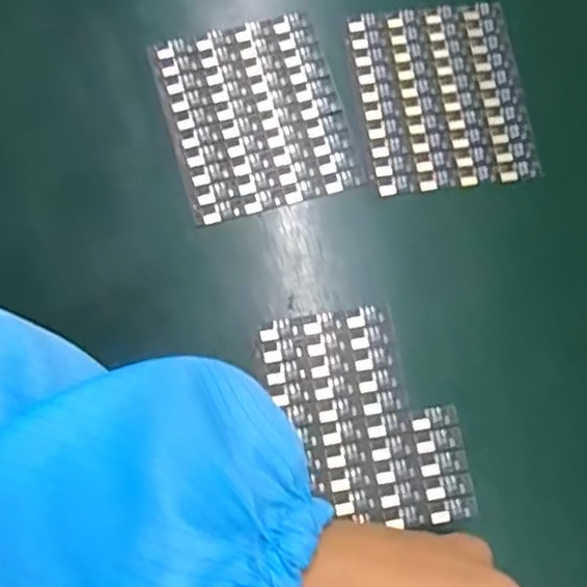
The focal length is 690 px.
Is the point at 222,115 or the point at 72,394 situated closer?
the point at 72,394

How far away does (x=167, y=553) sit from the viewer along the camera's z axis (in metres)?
0.195

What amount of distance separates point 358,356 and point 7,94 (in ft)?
0.682

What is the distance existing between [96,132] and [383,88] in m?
0.140

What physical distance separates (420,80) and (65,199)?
18.1 centimetres

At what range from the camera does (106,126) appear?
0.338 m

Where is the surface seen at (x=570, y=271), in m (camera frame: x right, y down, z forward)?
(0.200, -0.015, 0.497)

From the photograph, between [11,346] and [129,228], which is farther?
[129,228]

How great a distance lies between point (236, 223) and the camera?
0.329 meters

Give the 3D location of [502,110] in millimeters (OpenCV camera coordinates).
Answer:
(103, -89, 349)

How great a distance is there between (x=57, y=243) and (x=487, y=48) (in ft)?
0.762

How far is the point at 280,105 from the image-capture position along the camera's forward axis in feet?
1.138

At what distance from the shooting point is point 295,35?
0.359 m

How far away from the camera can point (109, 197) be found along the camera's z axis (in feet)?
1.079

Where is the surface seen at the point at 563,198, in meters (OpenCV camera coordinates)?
(0.187, -0.065, 0.484)

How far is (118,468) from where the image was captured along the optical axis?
209 millimetres

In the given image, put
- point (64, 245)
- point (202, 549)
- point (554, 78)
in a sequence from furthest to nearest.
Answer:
point (554, 78) > point (64, 245) > point (202, 549)

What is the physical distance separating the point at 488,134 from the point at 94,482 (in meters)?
0.248

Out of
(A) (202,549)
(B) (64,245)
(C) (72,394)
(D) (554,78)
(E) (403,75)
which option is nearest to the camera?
(A) (202,549)

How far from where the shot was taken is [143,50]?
35.0 centimetres

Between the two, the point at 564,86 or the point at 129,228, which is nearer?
the point at 129,228

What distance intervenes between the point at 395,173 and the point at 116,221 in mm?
134

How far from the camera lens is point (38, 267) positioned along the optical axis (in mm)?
315
